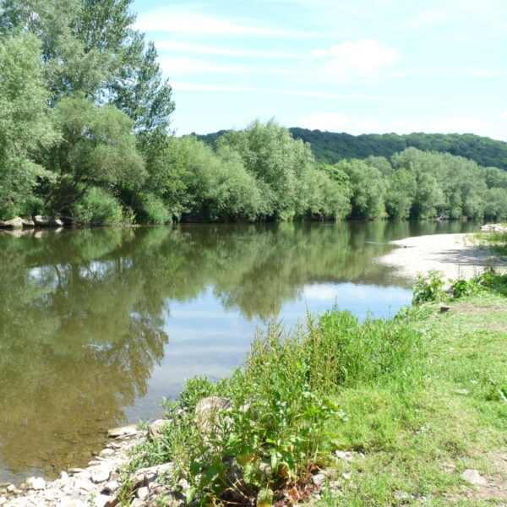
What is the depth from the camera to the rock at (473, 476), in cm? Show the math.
Edges: (462, 472), (486, 484)
True size across the line of sight ≈ 24.7 cm
Size in the image = √((486 - 462)² + (484 - 472)²) = 27 px
Focal length ≈ 480 px
Distance = focal length · true size / size in the image = 480 · 24.7 / 27 = 439.1 cm
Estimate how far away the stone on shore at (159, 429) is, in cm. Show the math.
Edges: (147, 426), (167, 426)
True size across the line of sight ≈ 28.8 cm
Size in the image = 167 - 147 = 20 px
Distance = focal length · true size / size in the image = 480 · 28.8 / 20 = 691.2 cm
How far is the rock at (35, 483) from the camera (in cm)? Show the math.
Edges: (24, 482), (45, 484)
True size across the line of sight ≈ 26.0 cm
Size in the image = √((45 - 24)² + (484 - 482)²) = 21 px
Distance = focal length · true size / size in the image = 480 · 26.0 / 21 = 594.3 cm
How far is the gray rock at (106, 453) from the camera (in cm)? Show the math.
Edges: (99, 453), (113, 453)
True size across the line of sight ≈ 19.7 cm
Size in the image = 113 - 99 = 14 px
Distance = focal length · true size / size in the image = 480 · 19.7 / 14 = 675.4 cm
